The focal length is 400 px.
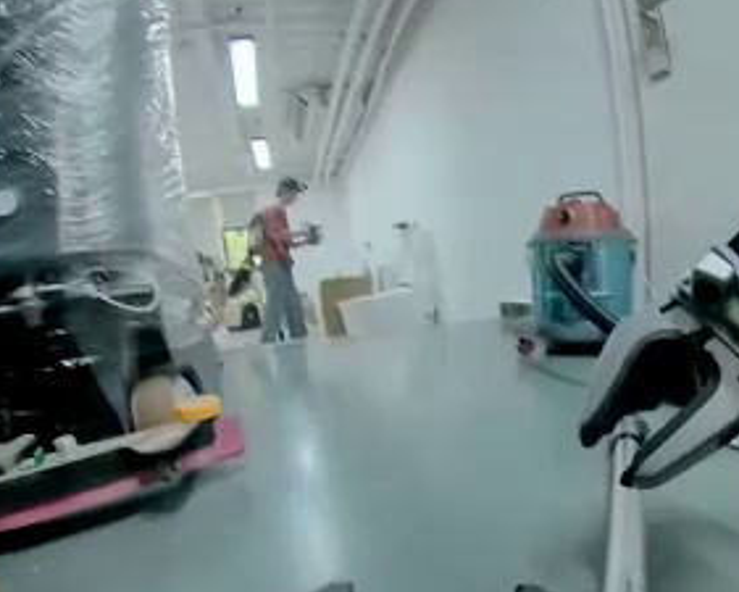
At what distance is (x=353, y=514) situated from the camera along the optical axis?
37.9 cm

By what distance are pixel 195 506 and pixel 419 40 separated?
3412mm

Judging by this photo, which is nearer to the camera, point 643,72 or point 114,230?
point 114,230

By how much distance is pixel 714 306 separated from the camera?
0.602 feet

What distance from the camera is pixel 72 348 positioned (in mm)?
481

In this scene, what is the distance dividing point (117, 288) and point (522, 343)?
1007 millimetres

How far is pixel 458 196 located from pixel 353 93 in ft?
7.249

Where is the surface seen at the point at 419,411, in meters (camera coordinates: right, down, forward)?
(0.091, 0.213, 0.711)

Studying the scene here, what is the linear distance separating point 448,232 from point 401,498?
256.7cm

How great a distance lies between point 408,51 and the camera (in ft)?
10.386

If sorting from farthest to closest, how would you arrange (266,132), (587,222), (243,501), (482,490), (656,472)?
1. (266,132)
2. (587,222)
3. (243,501)
4. (482,490)
5. (656,472)

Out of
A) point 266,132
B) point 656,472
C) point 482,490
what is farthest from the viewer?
point 266,132

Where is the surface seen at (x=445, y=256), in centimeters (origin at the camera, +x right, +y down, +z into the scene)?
(54.5, -29.6, 289.5)

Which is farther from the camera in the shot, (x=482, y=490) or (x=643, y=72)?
(x=643, y=72)

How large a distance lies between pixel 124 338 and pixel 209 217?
5.474 meters

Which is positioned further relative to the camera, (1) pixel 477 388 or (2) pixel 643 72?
(2) pixel 643 72

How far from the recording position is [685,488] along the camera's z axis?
0.308m

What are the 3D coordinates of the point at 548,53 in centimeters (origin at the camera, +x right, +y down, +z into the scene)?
(70.8, -107.3, 154.6)

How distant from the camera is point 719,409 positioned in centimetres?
15.9

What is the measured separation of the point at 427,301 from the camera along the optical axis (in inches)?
122.49

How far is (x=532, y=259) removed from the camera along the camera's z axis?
3.729ft

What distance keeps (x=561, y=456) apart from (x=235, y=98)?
4.670 meters

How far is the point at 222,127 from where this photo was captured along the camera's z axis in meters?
4.825
